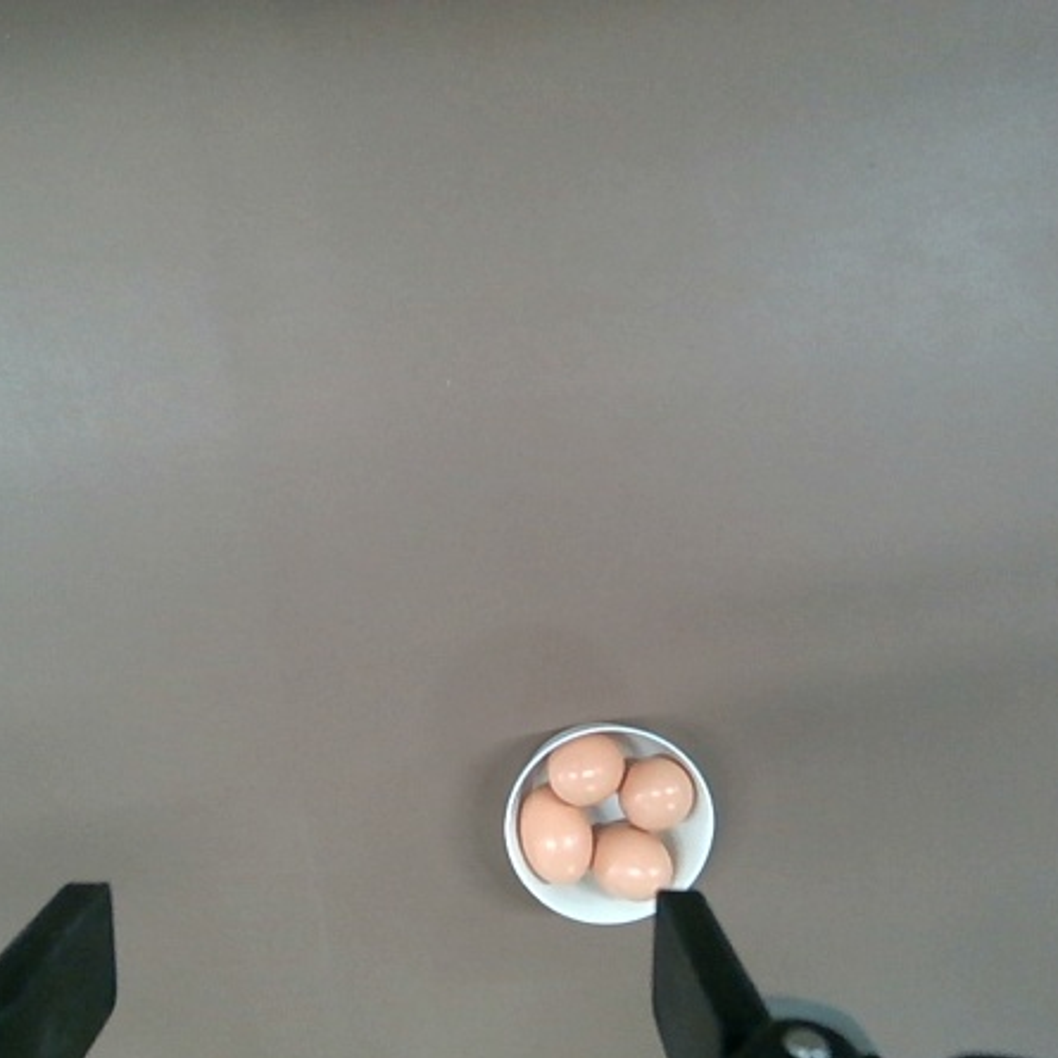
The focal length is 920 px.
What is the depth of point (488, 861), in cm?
56.9
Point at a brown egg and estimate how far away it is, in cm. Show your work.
Pixel: (633, 866)
Opposite edges: (595, 861), (671, 861)
Size in the image = 671 - 595 = 76 px
Real size ≈ 4.2 cm
Depth = focal length · real size / size in the image = 920 · 4.2 / 76 = 50.8 cm
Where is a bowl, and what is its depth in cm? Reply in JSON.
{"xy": [581, 902], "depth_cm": 52.9}
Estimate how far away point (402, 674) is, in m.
0.553
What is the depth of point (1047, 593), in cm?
54.1
